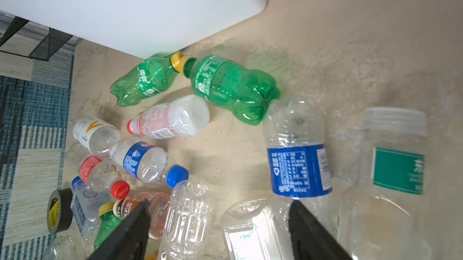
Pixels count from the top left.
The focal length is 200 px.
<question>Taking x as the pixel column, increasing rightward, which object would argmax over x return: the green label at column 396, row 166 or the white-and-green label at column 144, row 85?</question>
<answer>the green label</answer>
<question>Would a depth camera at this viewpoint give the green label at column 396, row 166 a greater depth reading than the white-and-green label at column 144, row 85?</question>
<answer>no</answer>
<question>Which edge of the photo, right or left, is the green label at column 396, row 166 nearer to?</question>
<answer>right</answer>
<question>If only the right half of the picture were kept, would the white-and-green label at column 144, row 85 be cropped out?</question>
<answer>yes</answer>
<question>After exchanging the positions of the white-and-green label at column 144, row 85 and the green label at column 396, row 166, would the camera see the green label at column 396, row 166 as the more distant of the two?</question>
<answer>yes</answer>
